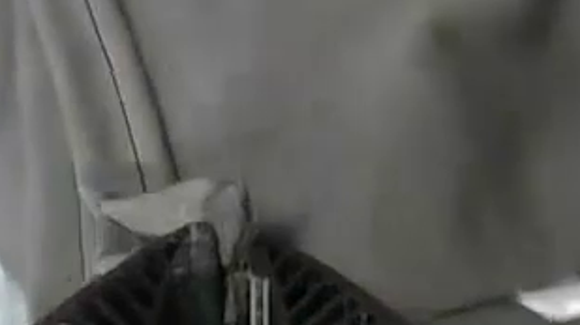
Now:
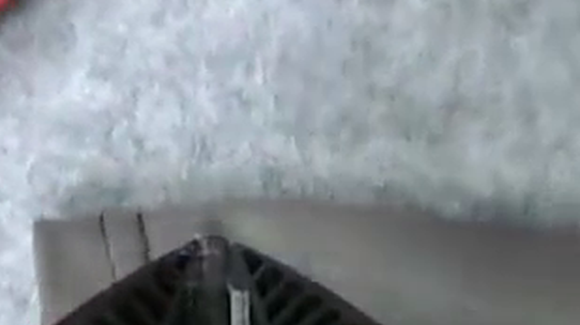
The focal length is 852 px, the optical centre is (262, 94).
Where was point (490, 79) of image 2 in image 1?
out of view
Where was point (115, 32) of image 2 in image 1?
out of view
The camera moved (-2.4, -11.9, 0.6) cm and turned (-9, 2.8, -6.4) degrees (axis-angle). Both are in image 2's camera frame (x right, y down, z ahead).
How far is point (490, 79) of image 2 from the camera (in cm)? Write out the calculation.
Match in image 1: out of view, so can't triangulate
Depth ≈ 14.7 cm
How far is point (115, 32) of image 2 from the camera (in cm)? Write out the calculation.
Match in image 1: out of view, so can't triangulate
Depth ≈ 14.6 cm
